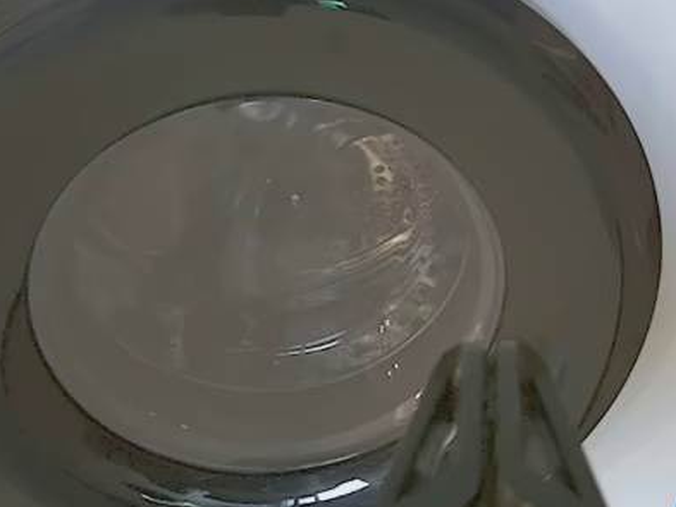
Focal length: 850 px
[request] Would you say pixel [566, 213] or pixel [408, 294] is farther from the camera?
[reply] pixel [408, 294]
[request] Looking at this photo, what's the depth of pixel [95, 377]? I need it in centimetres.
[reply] 59
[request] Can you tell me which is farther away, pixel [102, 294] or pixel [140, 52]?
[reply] pixel [102, 294]
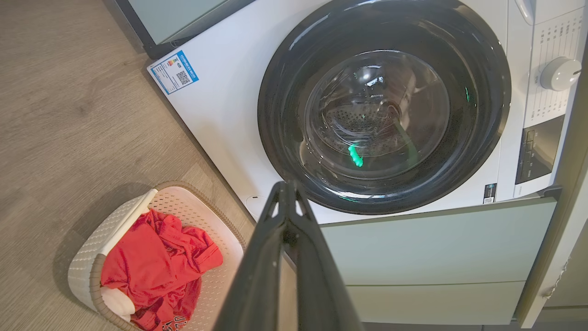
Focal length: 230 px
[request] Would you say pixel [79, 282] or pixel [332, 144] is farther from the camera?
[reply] pixel [332, 144]
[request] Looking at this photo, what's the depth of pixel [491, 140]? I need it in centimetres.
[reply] 41
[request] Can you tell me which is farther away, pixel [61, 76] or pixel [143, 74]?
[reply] pixel [143, 74]
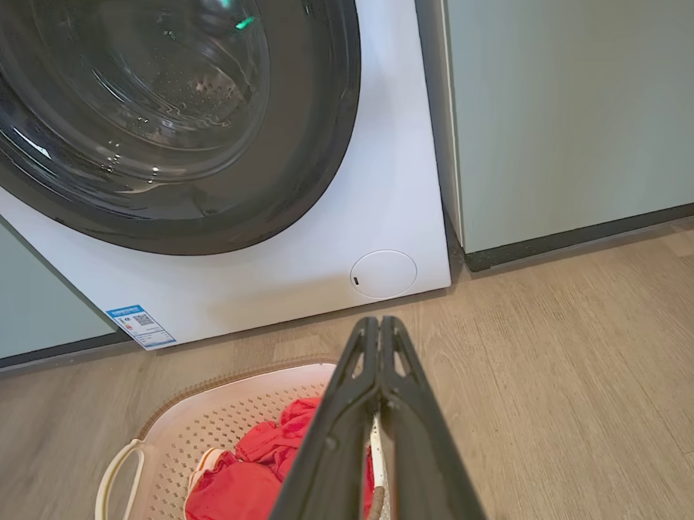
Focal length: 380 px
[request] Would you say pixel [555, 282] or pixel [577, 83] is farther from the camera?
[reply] pixel [555, 282]
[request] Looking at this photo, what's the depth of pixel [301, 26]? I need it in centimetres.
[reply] 38
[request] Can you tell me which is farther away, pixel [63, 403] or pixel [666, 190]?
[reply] pixel [63, 403]
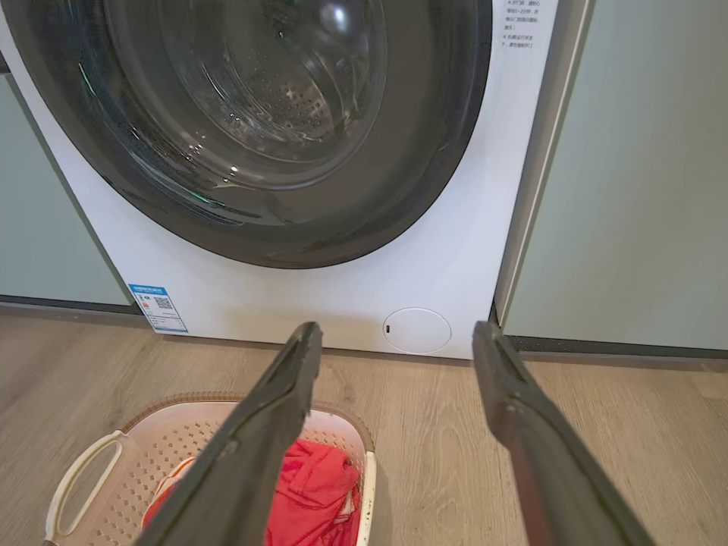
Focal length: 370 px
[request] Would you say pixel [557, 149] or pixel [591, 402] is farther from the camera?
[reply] pixel [591, 402]
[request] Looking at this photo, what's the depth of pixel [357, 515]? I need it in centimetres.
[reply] 44
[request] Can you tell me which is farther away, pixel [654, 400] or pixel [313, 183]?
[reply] pixel [654, 400]
